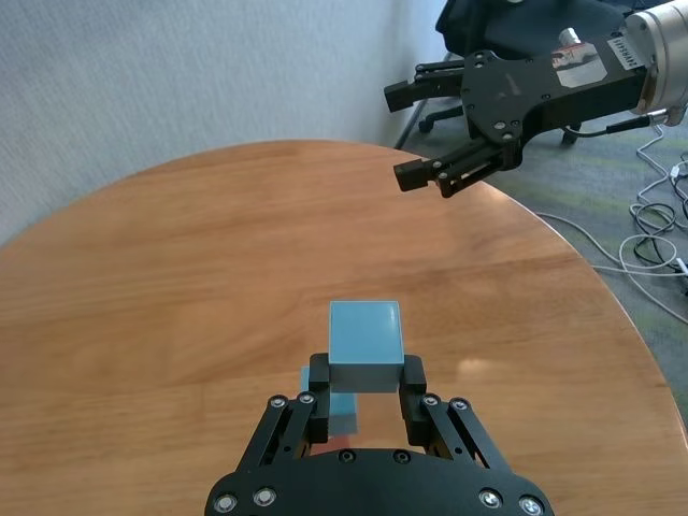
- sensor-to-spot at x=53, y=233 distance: 429 mm.
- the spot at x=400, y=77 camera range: 1561 mm.
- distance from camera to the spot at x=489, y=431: 265 mm.
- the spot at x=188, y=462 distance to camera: 268 mm.
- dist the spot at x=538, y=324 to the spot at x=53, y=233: 462 mm.
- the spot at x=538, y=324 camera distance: 312 mm.
